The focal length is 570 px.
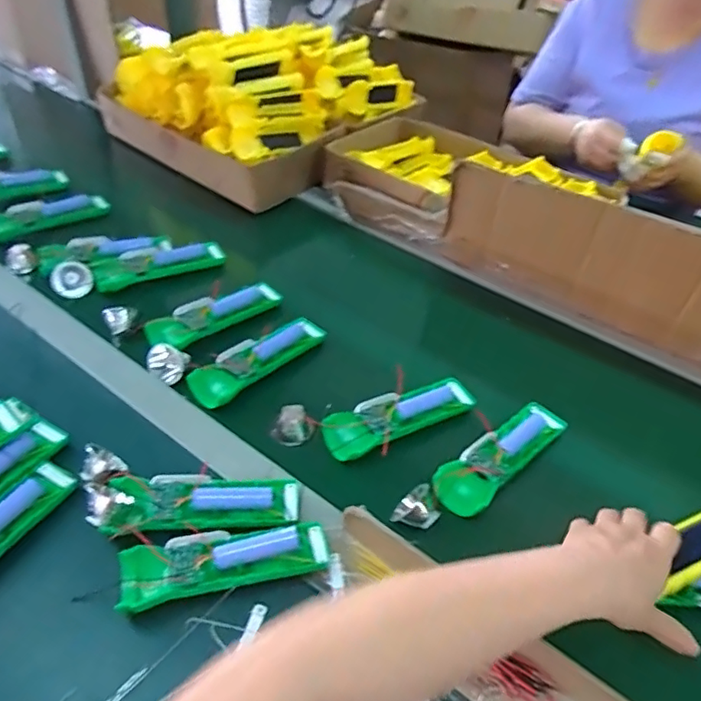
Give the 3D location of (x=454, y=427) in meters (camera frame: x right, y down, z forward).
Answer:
(0.112, 0.083, 0.613)

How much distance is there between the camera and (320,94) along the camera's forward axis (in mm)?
973

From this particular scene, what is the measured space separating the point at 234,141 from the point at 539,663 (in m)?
0.748

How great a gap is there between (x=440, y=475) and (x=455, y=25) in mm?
1456

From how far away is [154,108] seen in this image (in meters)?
0.944

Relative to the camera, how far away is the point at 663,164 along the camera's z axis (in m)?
0.859

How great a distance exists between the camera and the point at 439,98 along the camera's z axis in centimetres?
170.1

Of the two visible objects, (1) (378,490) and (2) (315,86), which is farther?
(2) (315,86)

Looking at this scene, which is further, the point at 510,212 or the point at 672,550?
the point at 510,212

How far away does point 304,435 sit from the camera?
58.5 centimetres

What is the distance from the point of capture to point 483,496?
0.519 meters

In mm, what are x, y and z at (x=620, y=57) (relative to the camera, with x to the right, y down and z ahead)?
(496, -538, 1042)

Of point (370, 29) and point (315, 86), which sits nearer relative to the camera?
point (315, 86)

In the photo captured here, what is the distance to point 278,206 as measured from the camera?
91.8 cm

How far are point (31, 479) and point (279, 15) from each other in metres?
1.519

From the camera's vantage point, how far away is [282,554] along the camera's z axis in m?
0.460

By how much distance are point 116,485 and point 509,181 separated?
553 millimetres

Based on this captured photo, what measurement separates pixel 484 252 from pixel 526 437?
11.90 inches

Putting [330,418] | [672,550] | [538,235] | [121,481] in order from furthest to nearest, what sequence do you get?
[538,235] → [330,418] → [121,481] → [672,550]

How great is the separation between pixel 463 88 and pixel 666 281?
1.233 metres

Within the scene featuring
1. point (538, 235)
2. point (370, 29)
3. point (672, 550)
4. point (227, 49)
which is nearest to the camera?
point (672, 550)

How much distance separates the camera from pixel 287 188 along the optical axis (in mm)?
906

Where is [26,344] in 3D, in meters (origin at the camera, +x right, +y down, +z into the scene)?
(-0.361, -0.006, 0.632)
